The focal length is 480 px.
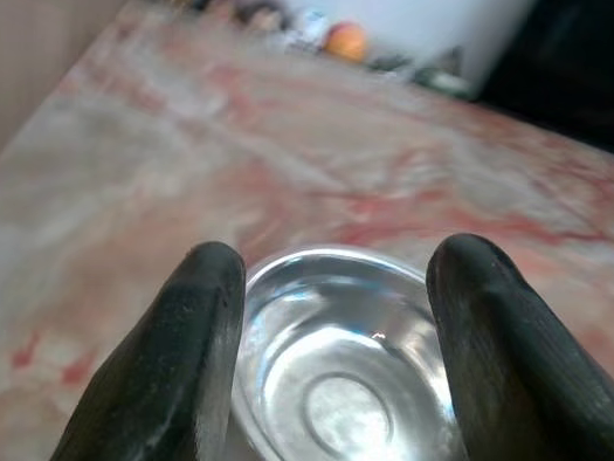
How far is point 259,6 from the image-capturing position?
3.744 ft

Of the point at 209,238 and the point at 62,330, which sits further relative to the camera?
the point at 209,238

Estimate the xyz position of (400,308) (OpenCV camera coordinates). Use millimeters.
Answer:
(52, 43, 262)

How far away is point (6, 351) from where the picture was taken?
202 millimetres

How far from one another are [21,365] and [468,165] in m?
0.49

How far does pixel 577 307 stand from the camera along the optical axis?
38.6 cm

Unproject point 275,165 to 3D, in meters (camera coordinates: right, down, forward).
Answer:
(-0.027, -0.055, 0.402)

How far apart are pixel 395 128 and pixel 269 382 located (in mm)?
416

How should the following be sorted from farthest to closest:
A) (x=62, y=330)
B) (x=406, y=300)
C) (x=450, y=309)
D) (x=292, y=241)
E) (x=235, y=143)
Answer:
(x=235, y=143) > (x=292, y=241) > (x=406, y=300) > (x=62, y=330) > (x=450, y=309)

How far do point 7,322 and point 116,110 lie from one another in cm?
22.6

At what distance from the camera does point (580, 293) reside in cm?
40.7

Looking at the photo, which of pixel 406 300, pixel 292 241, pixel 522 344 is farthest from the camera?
pixel 292 241

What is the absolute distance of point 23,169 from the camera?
29.7 cm

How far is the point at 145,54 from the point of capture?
49.6 centimetres

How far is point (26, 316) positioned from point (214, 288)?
7.25 inches

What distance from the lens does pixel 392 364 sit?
0.26 metres

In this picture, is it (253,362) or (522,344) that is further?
(253,362)

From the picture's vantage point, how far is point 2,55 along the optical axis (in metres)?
0.70

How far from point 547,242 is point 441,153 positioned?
15.7 cm

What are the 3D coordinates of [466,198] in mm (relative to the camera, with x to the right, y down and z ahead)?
(160, -33, 478)

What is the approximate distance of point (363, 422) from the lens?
232 millimetres

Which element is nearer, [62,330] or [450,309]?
[450,309]

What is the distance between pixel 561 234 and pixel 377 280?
325mm
